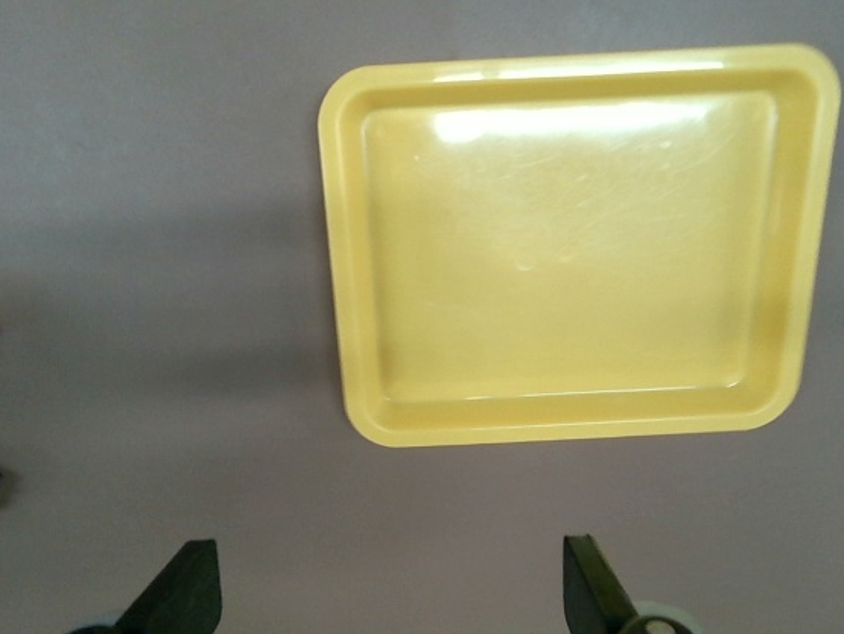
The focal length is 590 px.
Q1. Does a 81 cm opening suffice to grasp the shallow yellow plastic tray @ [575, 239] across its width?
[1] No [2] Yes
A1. 2

